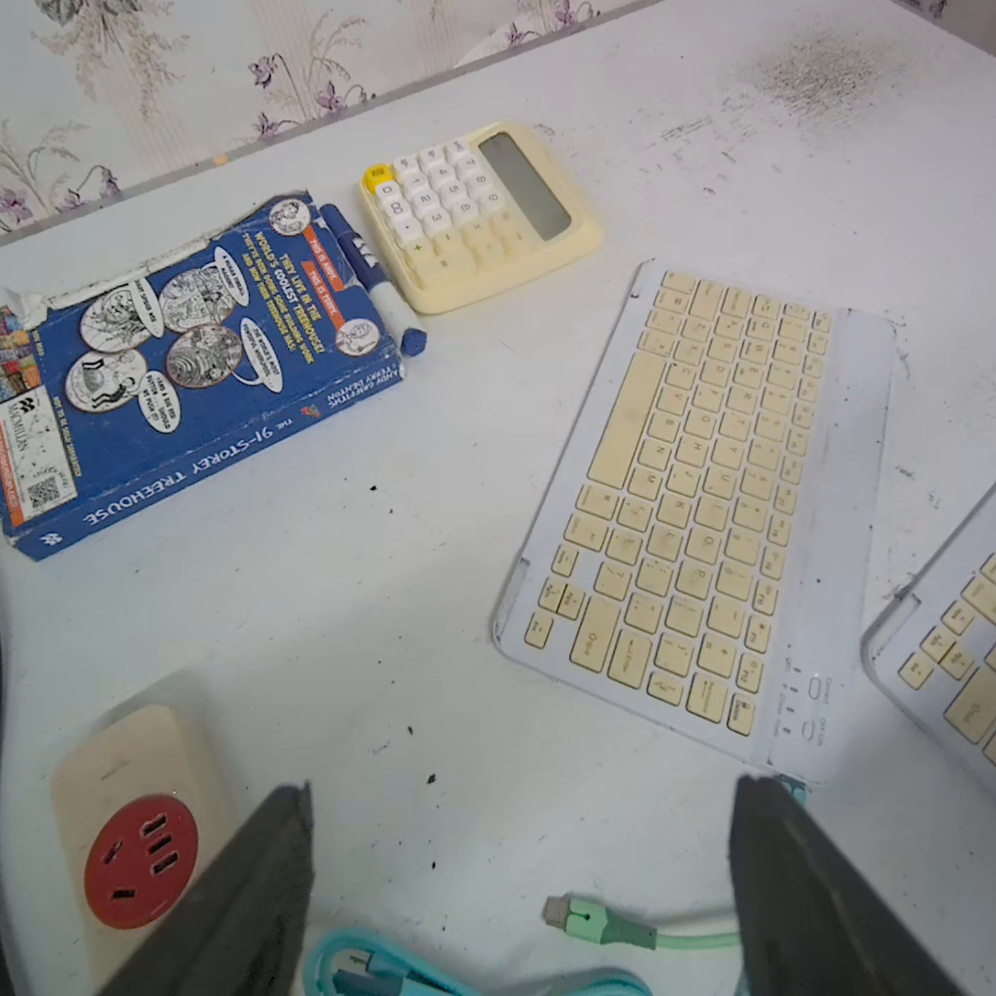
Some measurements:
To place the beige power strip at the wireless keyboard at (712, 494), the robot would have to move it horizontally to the right in the image.
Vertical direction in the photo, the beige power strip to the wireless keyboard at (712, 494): up.
